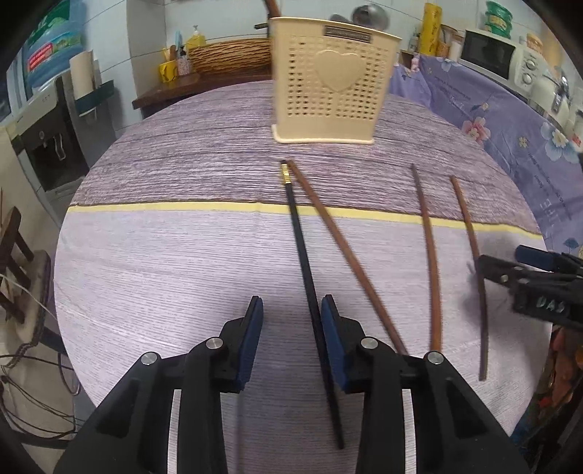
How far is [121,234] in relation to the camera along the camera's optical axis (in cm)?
15.8

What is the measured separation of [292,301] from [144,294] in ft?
0.336

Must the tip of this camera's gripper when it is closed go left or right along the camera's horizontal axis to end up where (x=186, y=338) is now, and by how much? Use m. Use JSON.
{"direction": "left", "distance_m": 0.062}

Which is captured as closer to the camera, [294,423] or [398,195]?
[294,423]

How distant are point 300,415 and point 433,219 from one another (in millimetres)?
195

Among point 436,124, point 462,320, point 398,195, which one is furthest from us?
point 436,124

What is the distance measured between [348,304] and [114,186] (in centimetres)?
28.1

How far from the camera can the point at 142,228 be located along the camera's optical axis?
0.536ft

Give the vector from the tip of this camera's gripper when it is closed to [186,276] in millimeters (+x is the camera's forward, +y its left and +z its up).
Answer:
(9, 72, 13)

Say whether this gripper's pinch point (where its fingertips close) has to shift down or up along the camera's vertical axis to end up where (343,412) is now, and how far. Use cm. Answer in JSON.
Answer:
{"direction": "down", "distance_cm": 5.5}

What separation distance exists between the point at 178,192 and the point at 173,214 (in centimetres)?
3.0

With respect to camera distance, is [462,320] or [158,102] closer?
[462,320]

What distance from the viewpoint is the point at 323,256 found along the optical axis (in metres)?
0.153

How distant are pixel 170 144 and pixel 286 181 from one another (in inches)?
7.60

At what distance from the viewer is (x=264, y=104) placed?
35.0 centimetres

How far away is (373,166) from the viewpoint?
0.755 ft

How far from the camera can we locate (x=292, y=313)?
12.8cm

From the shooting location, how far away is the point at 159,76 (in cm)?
68.0

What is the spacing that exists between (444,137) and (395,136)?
15.6cm

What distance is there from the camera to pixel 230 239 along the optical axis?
0.160m

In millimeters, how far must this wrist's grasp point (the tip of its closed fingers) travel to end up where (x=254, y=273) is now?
32

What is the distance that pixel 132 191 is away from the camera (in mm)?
194

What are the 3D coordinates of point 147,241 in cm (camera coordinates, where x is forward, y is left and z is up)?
(15.5, 11.8, 0.3)

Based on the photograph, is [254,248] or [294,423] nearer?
[294,423]

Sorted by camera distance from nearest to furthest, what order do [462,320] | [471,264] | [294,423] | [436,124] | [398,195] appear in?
1. [294,423]
2. [462,320]
3. [471,264]
4. [398,195]
5. [436,124]

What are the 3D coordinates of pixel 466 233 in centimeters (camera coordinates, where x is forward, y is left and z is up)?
(17.4, -17.5, 1.1)

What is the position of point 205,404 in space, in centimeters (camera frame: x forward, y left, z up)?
(4.9, 2.5, -4.6)
